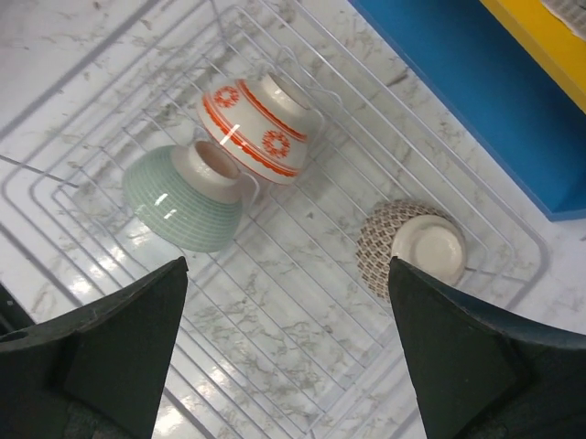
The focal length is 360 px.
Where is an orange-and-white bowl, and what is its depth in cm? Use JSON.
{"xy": [265, 123], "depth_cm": 28.4}
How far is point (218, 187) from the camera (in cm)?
29.6
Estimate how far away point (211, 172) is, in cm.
28.9
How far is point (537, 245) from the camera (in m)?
0.41
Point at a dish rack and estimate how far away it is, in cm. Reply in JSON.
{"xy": [287, 349], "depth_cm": 39.1}
